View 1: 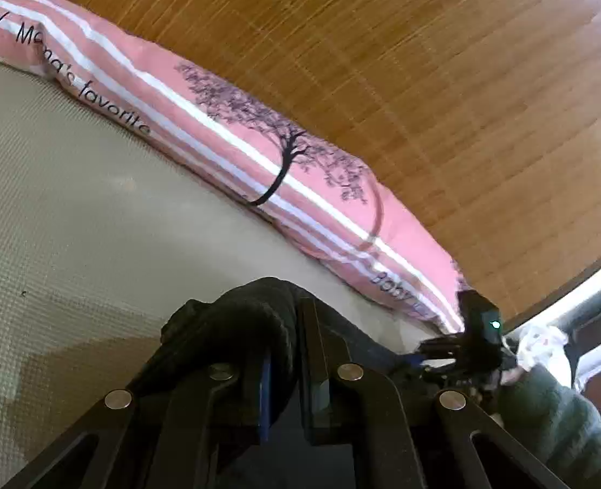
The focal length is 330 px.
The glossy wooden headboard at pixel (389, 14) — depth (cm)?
It's 34 cm away.

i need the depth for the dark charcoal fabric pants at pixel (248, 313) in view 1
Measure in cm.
Roughly 10 cm from the viewpoint.

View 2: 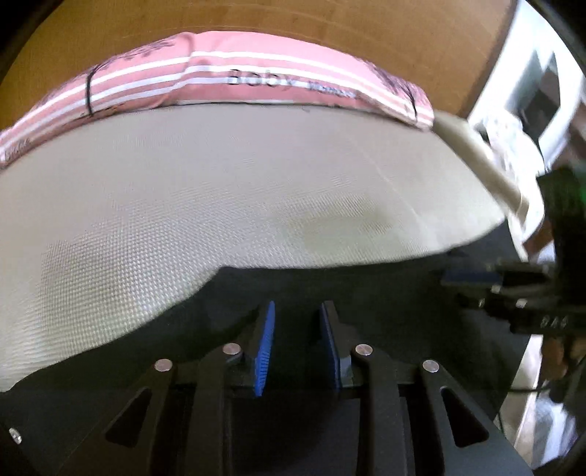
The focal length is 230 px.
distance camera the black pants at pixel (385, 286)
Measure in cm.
Its depth is about 16 cm.

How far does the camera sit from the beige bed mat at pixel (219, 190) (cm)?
Around 17 cm.

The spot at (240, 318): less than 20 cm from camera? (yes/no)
yes

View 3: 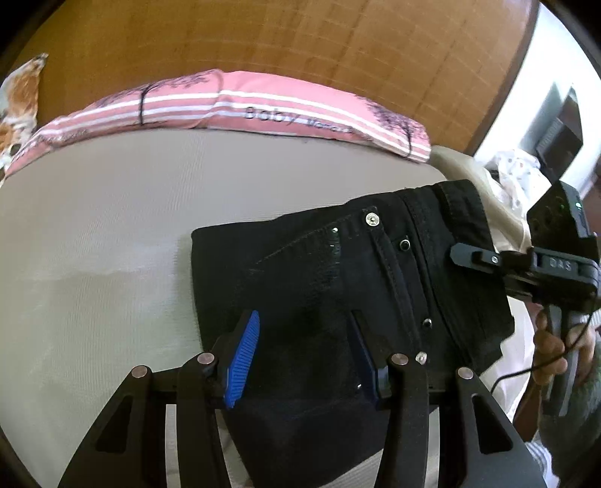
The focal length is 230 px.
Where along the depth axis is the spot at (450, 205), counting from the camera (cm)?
About 16 cm from the camera.

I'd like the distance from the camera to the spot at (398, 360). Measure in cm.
It's 7 cm away.

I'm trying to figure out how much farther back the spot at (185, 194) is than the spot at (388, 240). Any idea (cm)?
It's 10 cm farther away.

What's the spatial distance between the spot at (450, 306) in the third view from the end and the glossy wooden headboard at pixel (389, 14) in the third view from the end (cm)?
roughly 49 cm

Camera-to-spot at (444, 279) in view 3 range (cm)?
Roughly 15 cm.

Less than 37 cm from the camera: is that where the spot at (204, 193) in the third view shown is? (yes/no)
yes

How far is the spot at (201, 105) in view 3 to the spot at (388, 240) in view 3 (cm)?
36 cm

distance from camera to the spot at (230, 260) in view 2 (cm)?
It's 14 cm away.

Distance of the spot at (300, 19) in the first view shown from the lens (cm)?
Roughly 35 cm.

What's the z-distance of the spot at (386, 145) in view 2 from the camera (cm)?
That's 31 cm.

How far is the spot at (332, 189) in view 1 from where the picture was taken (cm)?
Somewhere near 35 cm.

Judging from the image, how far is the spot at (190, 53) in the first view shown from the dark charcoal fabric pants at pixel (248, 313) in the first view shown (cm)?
Just about 40 cm.

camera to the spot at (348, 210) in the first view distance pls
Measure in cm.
It's 36 cm away.

